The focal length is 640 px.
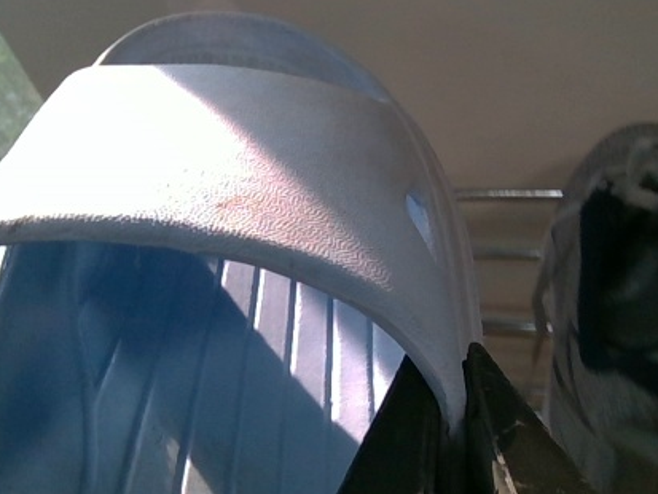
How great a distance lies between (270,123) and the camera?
10.1 centimetres

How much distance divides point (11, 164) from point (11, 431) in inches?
2.78

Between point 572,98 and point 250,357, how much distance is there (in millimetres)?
328

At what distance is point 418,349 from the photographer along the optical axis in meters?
0.08

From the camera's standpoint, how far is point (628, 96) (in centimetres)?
39.6

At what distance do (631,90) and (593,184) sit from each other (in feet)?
0.47

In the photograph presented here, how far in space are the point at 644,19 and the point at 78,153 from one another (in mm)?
370

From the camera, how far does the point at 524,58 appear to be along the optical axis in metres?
0.40

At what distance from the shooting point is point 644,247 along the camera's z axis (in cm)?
25.9

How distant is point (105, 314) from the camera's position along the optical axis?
0.17 m

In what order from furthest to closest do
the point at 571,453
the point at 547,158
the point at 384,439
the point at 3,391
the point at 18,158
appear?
the point at 547,158 → the point at 571,453 → the point at 3,391 → the point at 18,158 → the point at 384,439

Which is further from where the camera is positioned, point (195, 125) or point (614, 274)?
point (614, 274)

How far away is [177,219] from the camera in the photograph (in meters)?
0.08

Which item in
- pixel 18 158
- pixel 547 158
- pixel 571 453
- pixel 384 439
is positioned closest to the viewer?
pixel 384 439

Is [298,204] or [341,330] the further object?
[341,330]

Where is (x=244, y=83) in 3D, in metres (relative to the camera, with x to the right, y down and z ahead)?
(-0.014, -0.028, 0.111)

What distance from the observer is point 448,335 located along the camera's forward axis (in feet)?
0.28

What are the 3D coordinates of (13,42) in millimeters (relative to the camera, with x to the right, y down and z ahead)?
(-254, -167, 534)

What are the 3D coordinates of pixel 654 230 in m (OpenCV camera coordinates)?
(0.141, -0.007, 0.261)

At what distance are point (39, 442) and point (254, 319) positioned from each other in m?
0.06

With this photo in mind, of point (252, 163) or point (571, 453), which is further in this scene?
point (571, 453)

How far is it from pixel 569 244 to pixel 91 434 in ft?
0.73

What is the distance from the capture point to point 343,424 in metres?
0.15
